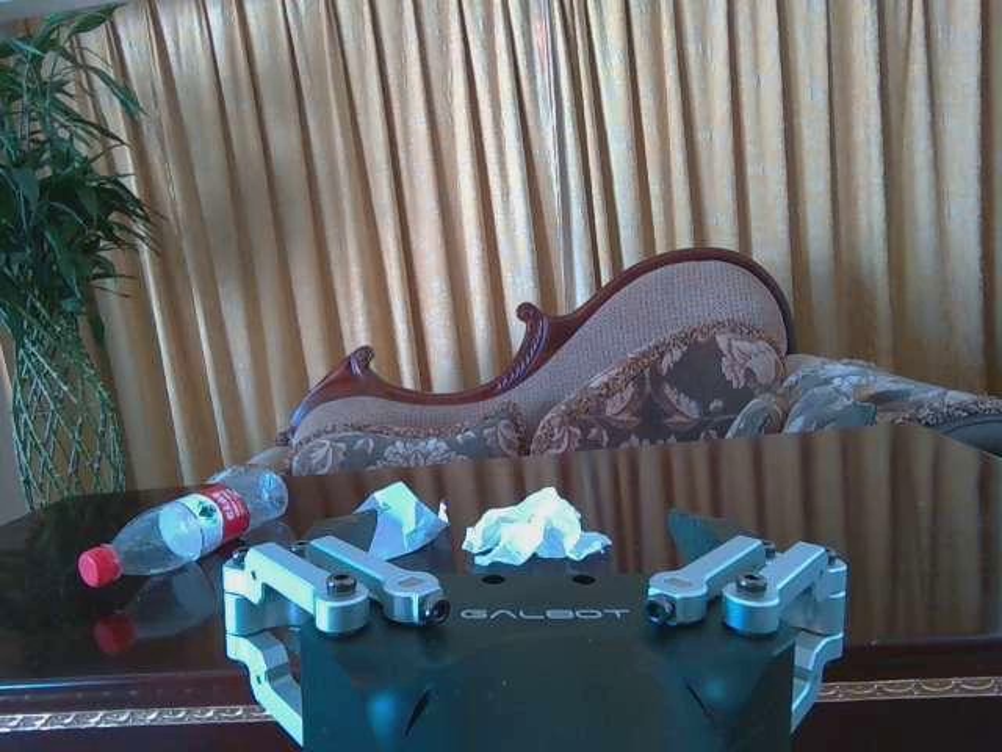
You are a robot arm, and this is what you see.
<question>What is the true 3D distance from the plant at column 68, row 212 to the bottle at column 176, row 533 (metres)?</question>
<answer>1.775 metres</answer>
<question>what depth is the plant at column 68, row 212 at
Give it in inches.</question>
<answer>73.7 inches</answer>
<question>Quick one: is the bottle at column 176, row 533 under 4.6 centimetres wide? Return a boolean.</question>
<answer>False</answer>
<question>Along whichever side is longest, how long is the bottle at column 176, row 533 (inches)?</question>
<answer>8.4 inches</answer>
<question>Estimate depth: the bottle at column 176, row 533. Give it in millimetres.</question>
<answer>574 millimetres</answer>
